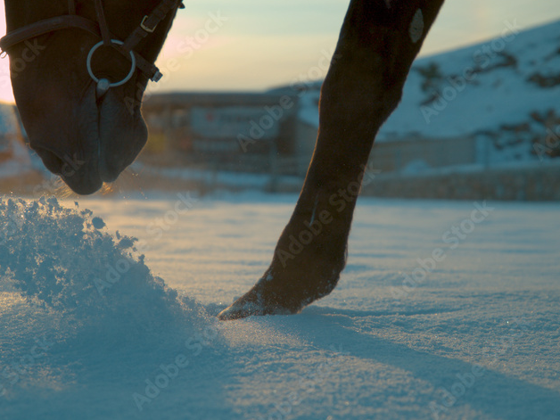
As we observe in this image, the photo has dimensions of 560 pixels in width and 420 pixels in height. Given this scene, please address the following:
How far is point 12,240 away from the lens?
1.39 meters

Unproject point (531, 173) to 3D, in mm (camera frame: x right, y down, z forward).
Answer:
(4095, -604, 10156)

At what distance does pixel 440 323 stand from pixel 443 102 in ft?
61.6

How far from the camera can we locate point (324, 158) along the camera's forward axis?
4.70 feet

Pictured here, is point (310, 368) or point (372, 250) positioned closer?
point (310, 368)

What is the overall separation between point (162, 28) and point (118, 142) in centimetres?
32

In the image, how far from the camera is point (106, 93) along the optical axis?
1.20 metres

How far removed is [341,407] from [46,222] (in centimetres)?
86

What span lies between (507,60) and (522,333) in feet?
78.9

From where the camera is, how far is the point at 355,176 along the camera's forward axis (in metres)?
1.44

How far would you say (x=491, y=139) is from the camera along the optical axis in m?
16.2

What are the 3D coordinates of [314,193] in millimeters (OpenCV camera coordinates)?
(80, -39, 1433)

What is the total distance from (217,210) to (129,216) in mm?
1607

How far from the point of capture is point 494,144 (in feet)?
52.3

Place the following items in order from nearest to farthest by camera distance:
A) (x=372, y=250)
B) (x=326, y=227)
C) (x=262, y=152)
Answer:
(x=326, y=227) < (x=372, y=250) < (x=262, y=152)

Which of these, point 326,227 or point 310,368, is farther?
point 326,227

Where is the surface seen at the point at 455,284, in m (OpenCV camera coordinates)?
(0.60, 0.25, 2.11)

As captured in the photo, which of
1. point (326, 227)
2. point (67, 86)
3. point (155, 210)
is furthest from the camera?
point (155, 210)

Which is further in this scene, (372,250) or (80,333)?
(372,250)

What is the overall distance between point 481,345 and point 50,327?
85 cm

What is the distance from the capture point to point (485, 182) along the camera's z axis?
10.8 meters

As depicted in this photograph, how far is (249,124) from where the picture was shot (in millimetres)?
18815

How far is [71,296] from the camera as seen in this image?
124cm
